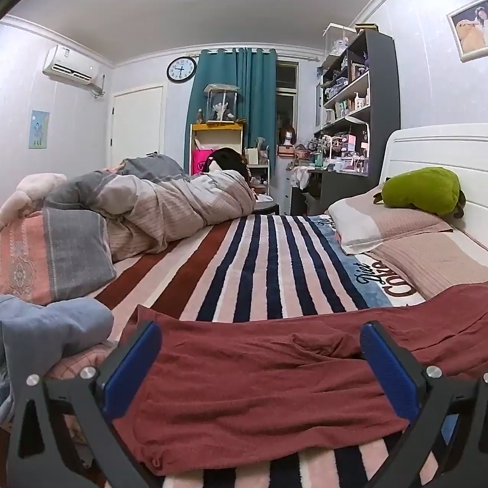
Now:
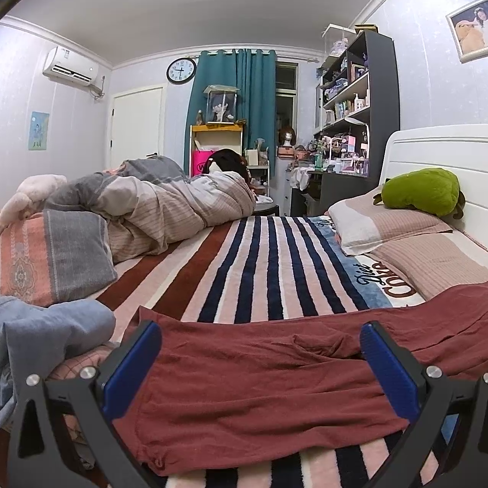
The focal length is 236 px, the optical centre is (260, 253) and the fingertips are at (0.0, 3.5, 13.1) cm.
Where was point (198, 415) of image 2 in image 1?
[196, 415]
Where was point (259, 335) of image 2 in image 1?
[259, 334]
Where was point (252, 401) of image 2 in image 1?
[251, 401]
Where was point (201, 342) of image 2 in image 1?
[200, 341]
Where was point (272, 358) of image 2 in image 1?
[271, 357]
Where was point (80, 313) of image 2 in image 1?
[77, 312]
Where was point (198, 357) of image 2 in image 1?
[197, 357]
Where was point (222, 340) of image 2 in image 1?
[221, 339]
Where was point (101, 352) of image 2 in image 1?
[98, 351]
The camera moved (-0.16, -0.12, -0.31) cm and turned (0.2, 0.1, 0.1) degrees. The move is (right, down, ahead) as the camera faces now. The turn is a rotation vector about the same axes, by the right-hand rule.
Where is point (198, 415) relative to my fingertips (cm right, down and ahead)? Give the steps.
Match in image 1: (196, 415)
Lens distortion: too large to triangulate
Depth: about 22.2 cm
Right of the camera: about -7.3 cm
Down from the camera: about 19.1 cm
From the fingertips = (right, down, depth) - fingertips = (-7.3, 19.1, 22.2) - (0.0, 3.5, 13.1) = (-7.3, 15.6, 9.1) cm
If I closed now, would that point be between the fingertips? no
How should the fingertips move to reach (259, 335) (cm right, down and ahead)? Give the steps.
Match in image 1: (259, 334)
Lens distortion: small
With the camera's turn undone = (259, 334) rotated by (-0.2, -0.1, -0.1) degrees = (259, 335)
Parallax in x = 259 - 259 = 0 px, too small to triangulate
Depth: about 37.6 cm
Right of the camera: about -0.1 cm
Down from the camera: about 13.6 cm
From the fingertips = (right, down, depth) - fingertips = (-0.1, 13.6, 37.6) - (0.0, 3.5, 13.1) = (-0.1, 10.1, 24.5) cm
If I closed now, would that point be between the fingertips? no
